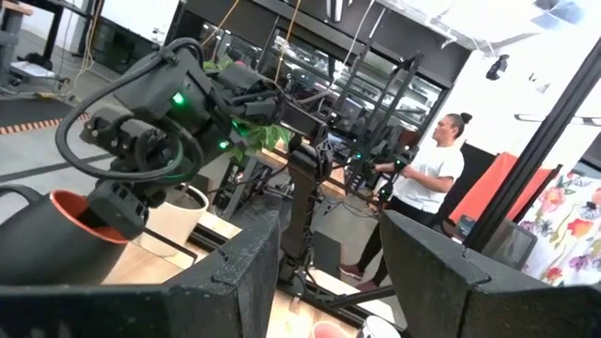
**Question:** Move the end effector until it points at the mug at (57,252) — how far in each direction, sideways and vertical? No need to be exact.
**Answer:** left 22 cm, down 10 cm

**Question:** Distance of the mug at (57,252) from the lens? No need to be exact.
**Answer:** 26 cm

